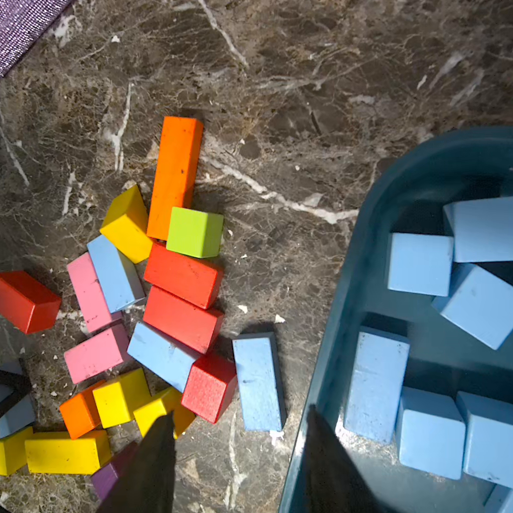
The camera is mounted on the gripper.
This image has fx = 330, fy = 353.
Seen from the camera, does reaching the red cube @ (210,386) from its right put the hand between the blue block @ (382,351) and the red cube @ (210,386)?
yes
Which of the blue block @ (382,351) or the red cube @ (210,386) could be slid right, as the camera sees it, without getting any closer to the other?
the blue block
